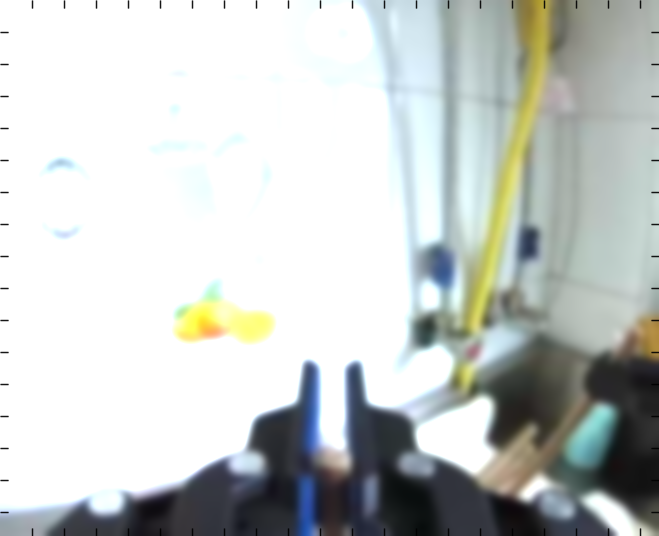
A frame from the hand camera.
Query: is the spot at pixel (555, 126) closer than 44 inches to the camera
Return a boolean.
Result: True
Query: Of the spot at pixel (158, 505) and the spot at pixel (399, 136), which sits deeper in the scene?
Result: spot at pixel (399, 136)
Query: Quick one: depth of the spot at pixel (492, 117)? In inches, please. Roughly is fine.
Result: 20
